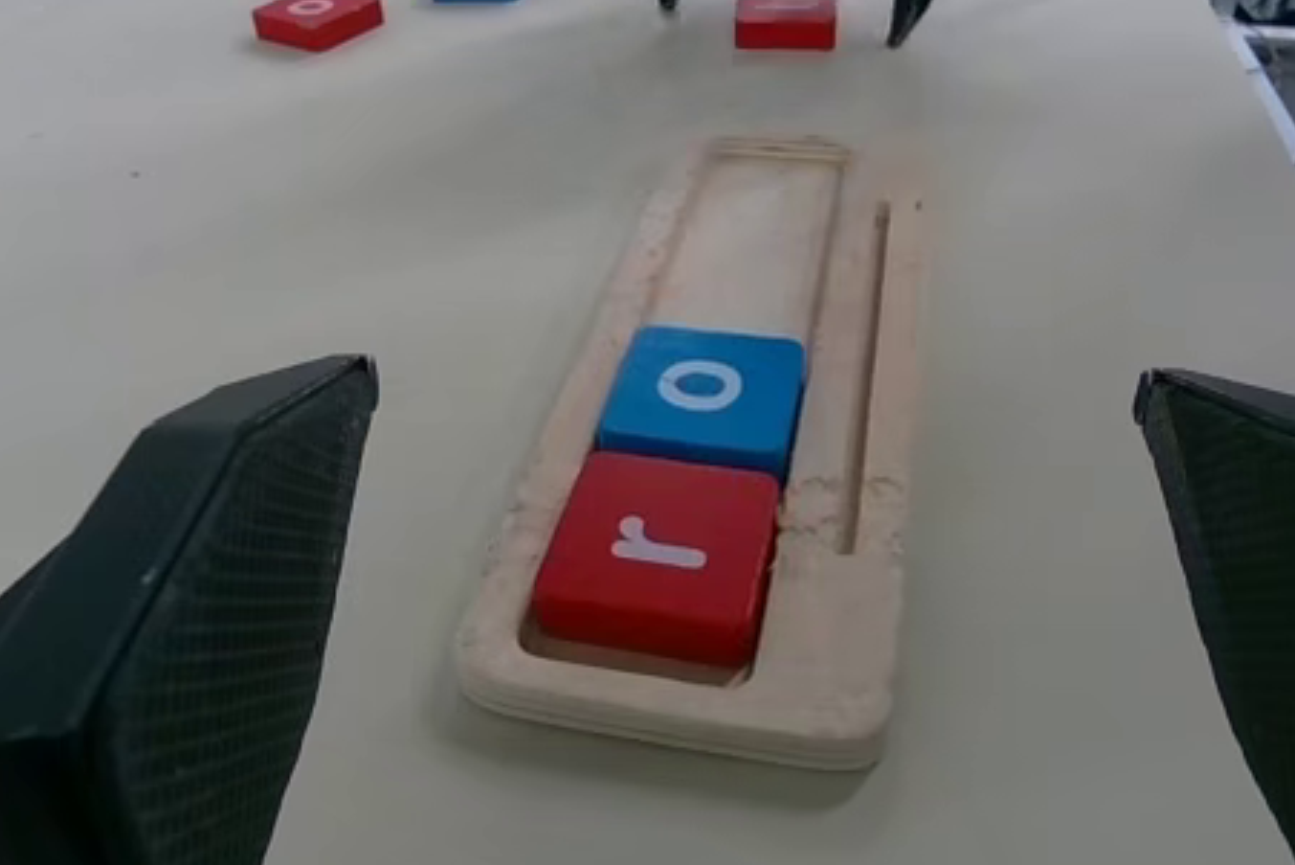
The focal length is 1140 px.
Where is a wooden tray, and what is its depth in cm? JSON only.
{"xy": [791, 239], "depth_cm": 23.0}
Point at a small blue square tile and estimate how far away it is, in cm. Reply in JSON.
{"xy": [696, 398], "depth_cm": 17.8}
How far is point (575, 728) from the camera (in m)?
0.141
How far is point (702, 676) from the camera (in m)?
0.144
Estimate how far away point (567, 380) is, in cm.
18.9
